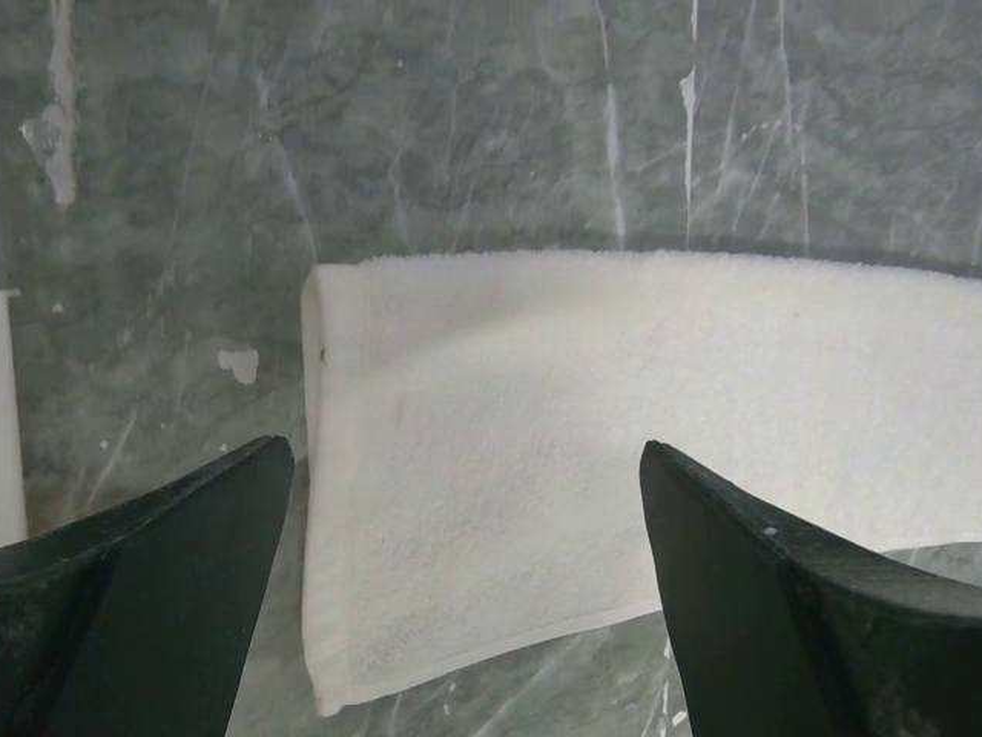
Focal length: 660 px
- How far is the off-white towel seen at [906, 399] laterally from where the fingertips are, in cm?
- Probably 23.3cm to the right.
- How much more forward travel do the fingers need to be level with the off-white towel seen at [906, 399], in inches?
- 5.4in in the pointing direction.
